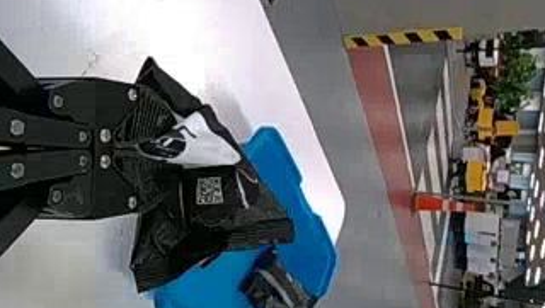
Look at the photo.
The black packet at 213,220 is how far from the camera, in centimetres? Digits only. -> 28.1
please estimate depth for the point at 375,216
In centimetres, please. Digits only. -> 360.0
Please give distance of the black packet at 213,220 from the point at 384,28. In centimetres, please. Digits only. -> 244.4
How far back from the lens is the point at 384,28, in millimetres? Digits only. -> 2413
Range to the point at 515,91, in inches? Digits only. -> 307.2
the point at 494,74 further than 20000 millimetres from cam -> No.
